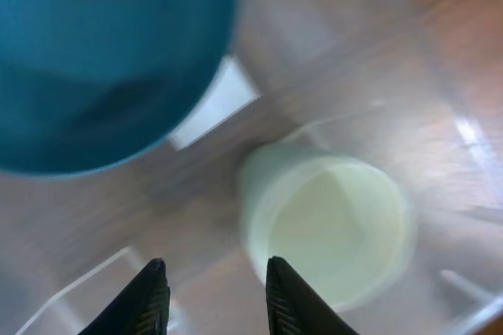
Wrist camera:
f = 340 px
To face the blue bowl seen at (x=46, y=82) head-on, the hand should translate 118 mm left and 18 mm up.
